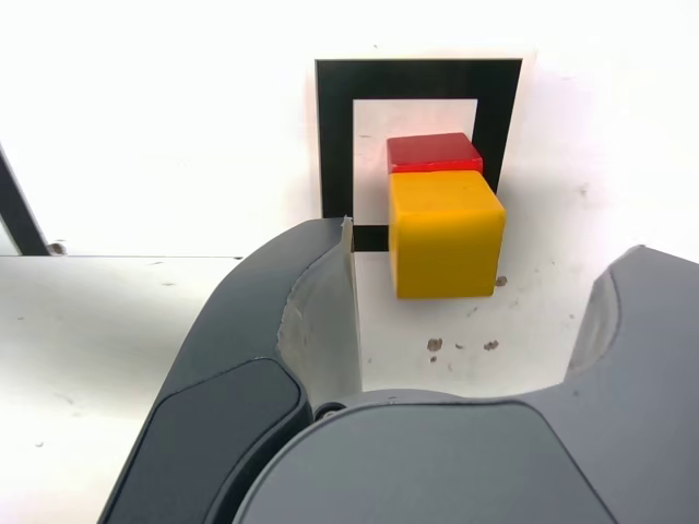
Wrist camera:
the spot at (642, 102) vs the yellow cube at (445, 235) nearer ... yellow cube at (445, 235)
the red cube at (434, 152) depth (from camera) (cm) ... 19.7
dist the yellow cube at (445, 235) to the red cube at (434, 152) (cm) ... 5.6
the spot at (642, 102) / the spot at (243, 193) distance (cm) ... 21.1
